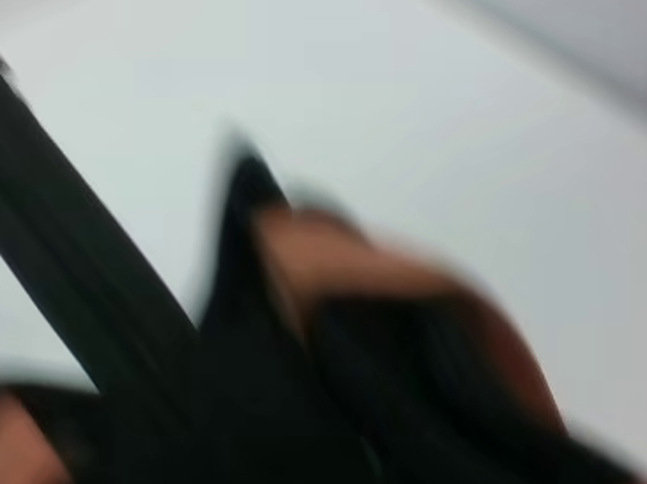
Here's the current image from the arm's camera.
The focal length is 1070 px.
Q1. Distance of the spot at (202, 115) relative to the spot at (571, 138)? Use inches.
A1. 8 inches

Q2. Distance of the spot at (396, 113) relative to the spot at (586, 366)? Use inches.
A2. 8 inches

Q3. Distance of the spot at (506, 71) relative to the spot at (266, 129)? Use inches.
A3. 6 inches

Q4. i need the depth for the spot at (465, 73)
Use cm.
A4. The camera is 64 centimeters from the spot at (465, 73).

